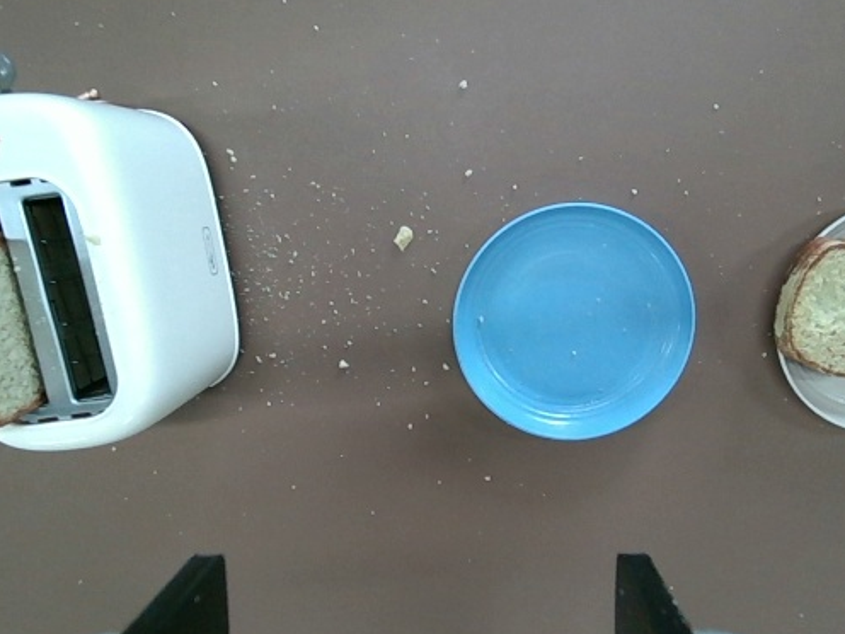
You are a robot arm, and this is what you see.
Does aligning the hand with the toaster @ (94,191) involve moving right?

No

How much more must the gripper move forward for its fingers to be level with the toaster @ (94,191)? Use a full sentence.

The toaster @ (94,191) lies ahead of the gripper tips, along the gripper axis, by 23.4 centimeters.

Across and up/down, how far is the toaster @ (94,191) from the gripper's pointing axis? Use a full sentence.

Aligning the claw with the toaster @ (94,191) in the gripper frame takes 21.0 centimeters to the left and 11.8 centimeters up.

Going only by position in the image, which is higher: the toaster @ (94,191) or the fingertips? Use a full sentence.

In the image, the toaster @ (94,191) appears higher than the fingertips.

